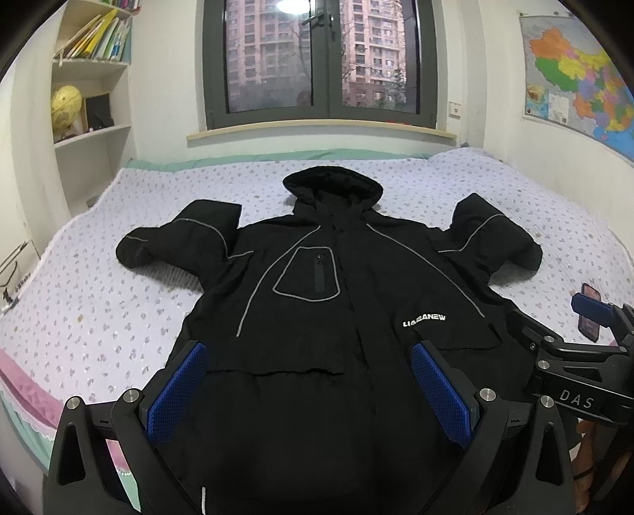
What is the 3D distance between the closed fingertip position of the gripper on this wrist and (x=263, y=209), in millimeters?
544

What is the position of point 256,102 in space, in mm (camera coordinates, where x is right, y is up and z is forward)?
(-290, 856, 1008)

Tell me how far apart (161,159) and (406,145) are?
1.256m

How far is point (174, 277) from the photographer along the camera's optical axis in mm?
389

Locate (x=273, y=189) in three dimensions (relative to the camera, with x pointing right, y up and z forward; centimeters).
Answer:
(-12.6, 25.4, 72.9)

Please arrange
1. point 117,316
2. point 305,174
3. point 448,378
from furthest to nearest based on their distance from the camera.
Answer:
point 305,174
point 117,316
point 448,378

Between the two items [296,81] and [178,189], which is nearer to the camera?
[178,189]

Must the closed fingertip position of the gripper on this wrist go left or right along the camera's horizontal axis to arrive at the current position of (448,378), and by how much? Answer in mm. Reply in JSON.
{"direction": "right", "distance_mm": 52}

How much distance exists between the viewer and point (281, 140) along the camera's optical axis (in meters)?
1.028

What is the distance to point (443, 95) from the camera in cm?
94.6

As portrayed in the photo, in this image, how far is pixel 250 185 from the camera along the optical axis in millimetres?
742

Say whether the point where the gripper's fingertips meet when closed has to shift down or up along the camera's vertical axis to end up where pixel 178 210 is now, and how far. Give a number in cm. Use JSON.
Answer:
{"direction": "up", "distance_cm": 20.0}

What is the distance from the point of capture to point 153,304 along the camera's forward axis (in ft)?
1.089

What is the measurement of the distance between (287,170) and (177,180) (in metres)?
0.423

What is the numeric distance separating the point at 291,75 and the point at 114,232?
1.072 metres

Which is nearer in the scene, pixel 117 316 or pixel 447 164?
pixel 117 316

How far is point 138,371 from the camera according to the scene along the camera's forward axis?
232 millimetres

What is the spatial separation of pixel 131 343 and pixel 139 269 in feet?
0.620

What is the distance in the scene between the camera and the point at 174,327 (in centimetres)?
30.2

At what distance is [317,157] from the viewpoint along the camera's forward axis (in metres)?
0.977

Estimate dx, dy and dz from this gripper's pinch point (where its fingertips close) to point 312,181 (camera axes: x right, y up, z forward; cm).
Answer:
(-0.4, 28.2, 52.2)

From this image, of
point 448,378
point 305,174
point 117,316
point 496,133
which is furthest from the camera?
point 496,133

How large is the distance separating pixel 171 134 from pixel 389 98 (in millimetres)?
1138

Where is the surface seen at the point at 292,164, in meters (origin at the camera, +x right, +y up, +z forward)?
(-0.084, 0.422, 0.906)

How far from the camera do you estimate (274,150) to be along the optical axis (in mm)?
1051

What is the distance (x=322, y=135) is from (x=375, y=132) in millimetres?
263

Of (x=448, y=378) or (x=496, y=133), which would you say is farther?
(x=496, y=133)
